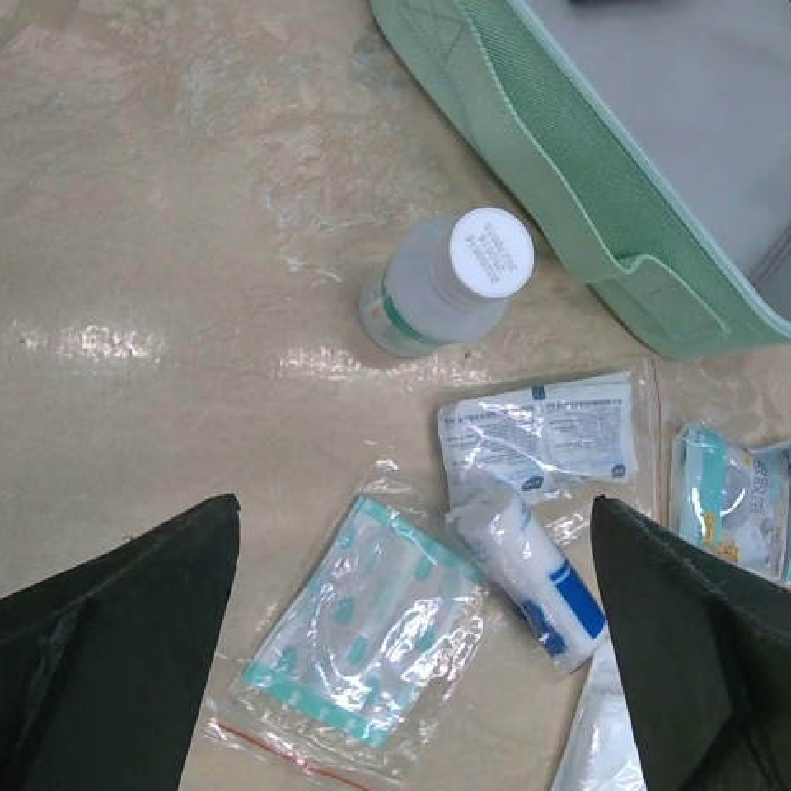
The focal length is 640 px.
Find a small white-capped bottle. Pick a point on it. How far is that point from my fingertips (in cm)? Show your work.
Where the fingertips would meet: at (413, 507), depth ≈ 14.8 cm
Small white-capped bottle: at (447, 285), depth ≈ 20.0 cm
Forward = object depth - fingertip depth = 20.0 - 14.8 = 5.2 cm
Right of the fingertips ≈ 0.8 cm
Down from the fingertips ≈ -6.0 cm
Total distance = √(forward² + right² + down²) = √(5.2² + 0.8² + (-6.0)²) = 8.0 cm
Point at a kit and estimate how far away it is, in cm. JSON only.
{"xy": [636, 266], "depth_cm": 25.5}
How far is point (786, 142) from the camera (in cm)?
35.4
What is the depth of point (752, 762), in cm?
7.2
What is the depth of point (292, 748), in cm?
26.4
